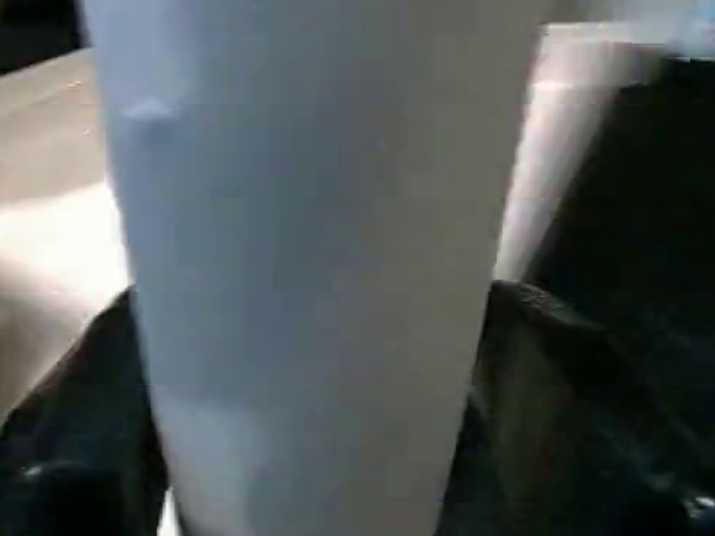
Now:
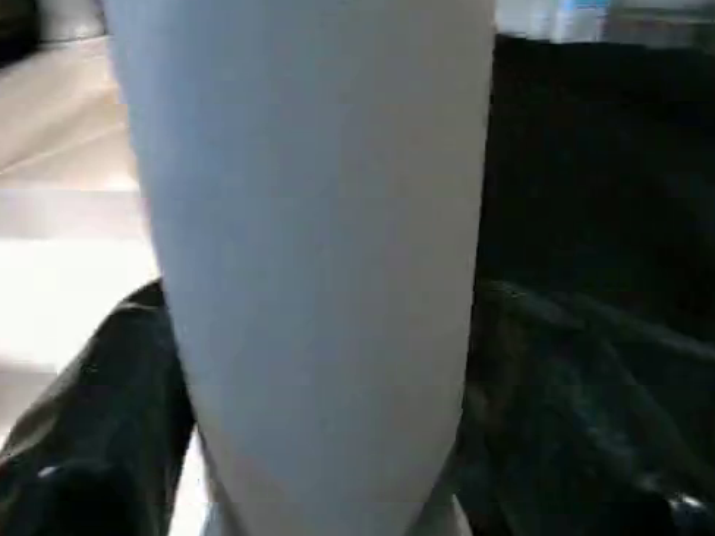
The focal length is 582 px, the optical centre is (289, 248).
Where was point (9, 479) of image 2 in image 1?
on the gripper
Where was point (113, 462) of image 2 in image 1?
on the gripper
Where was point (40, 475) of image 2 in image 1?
on the gripper
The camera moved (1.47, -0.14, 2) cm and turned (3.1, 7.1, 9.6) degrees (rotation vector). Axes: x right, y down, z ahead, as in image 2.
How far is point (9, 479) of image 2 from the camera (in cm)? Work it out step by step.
Match in image 1: it moves with the camera, so can't triangulate
Estimated depth ≈ 4.9 cm
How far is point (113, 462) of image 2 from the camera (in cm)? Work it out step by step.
Match in image 1: it moves with the camera, so can't triangulate
Estimated depth ≈ 5.2 cm
